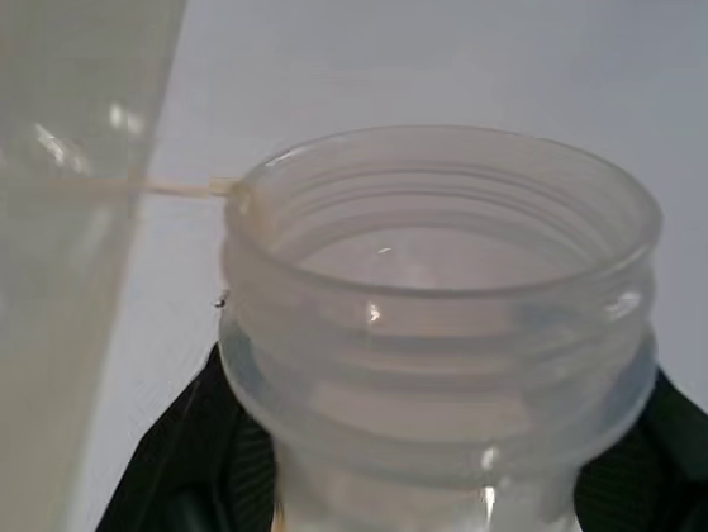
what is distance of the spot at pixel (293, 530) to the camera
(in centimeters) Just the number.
9
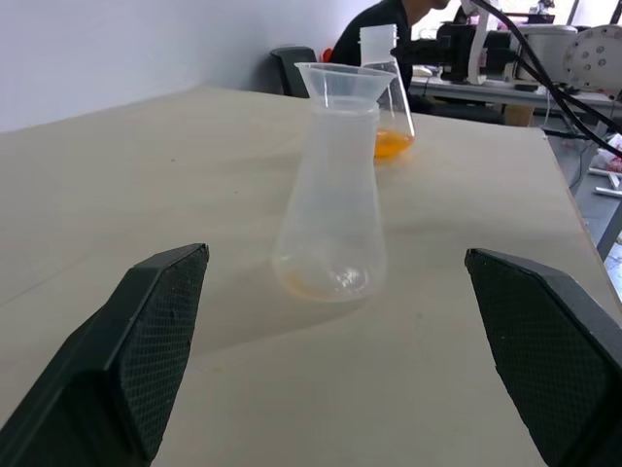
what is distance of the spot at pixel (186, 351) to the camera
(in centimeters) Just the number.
8
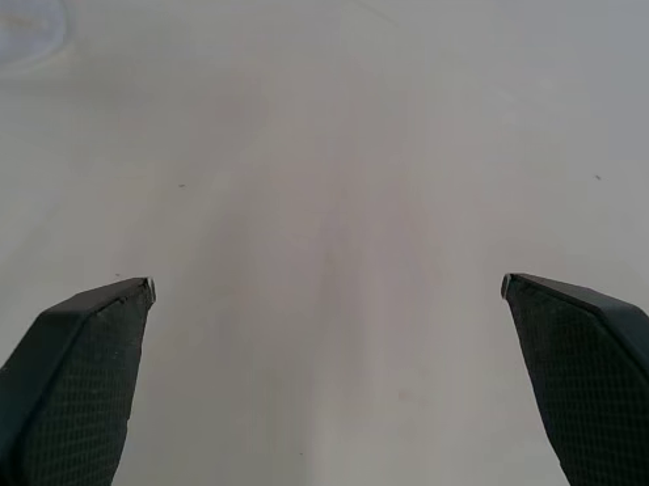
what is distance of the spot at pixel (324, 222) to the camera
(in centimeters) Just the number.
25
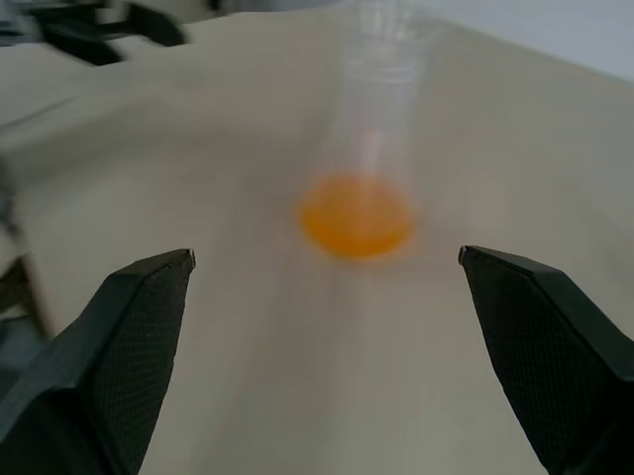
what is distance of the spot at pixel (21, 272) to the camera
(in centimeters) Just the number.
30
